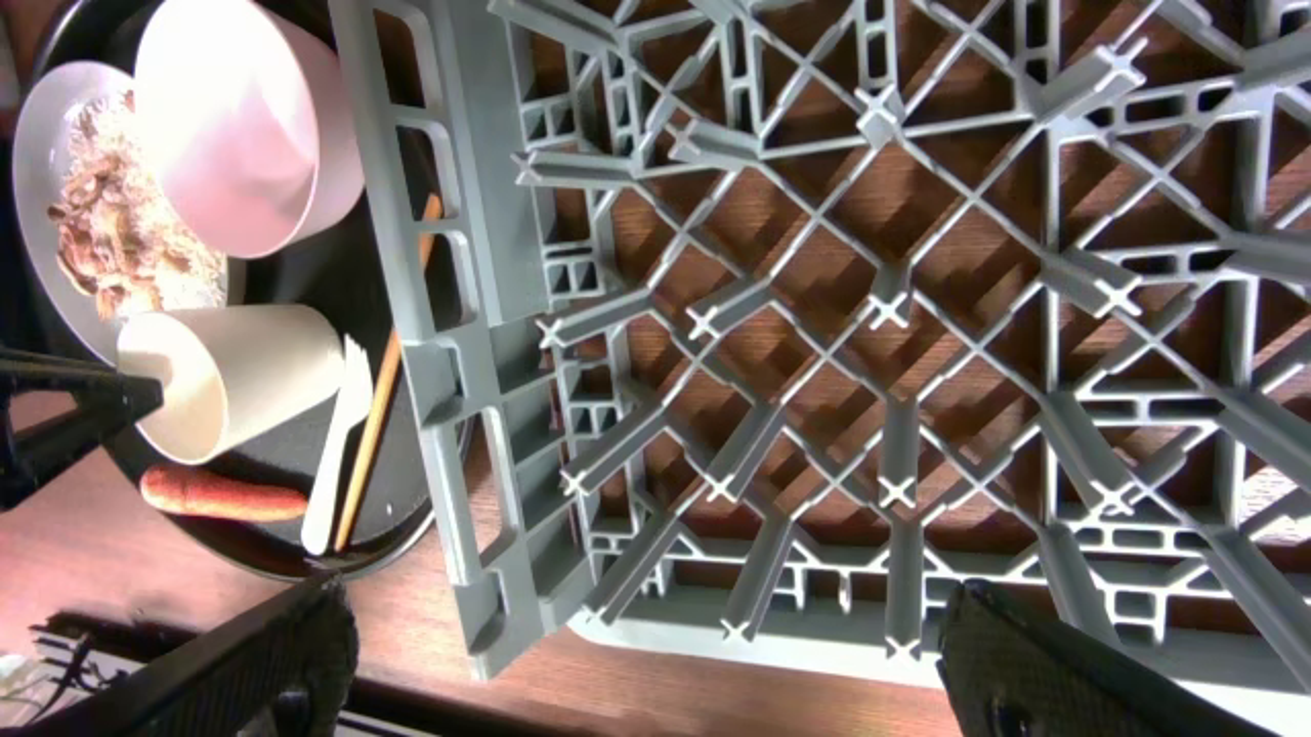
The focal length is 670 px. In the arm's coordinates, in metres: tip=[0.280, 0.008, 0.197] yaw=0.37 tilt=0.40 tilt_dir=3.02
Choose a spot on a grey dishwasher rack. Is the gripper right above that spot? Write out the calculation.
Grey dishwasher rack: at (472, 410)
Spot straight below the gripper: (816, 354)
Gap right in the picture ≈ -0.122 m
Gap up in the picture ≈ -0.022 m
Picture right, in the arm's axes = (cos(yaw), sin(yaw)) = (cos(0.37), sin(0.37)) = (0.932, 0.362)
Picture up, in the arm's axes = (-sin(yaw), cos(yaw)) = (-0.362, 0.932)
Move = gap right · picture right + gap up · picture up = -0.122 · (0.932, 0.362) + (-0.022) · (-0.362, 0.932) = (-0.106, -0.065) m
New position = tip + move = (0.280, 0.008) + (-0.106, -0.065) = (0.174, -0.057) m
Distance to move = √((-0.106)² + (-0.065)²) = 0.124 m
Lined up (within 0.02 m)? 0.124 ≥ 0.02, so no
